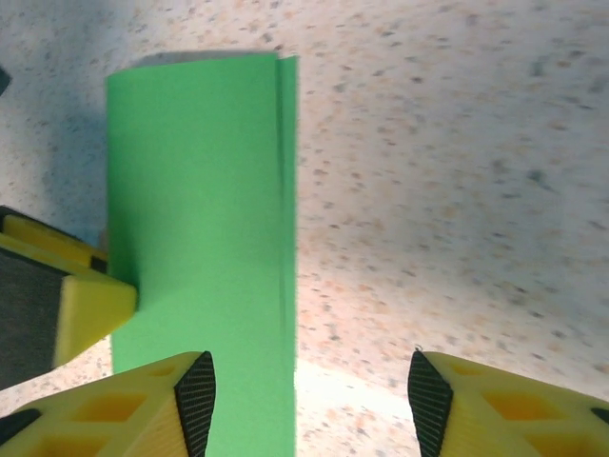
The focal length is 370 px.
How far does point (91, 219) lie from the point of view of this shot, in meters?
0.21
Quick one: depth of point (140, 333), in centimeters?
18
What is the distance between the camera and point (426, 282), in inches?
5
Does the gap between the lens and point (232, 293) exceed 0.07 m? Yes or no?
Yes.
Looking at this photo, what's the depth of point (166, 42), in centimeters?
17
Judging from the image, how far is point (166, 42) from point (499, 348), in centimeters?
19
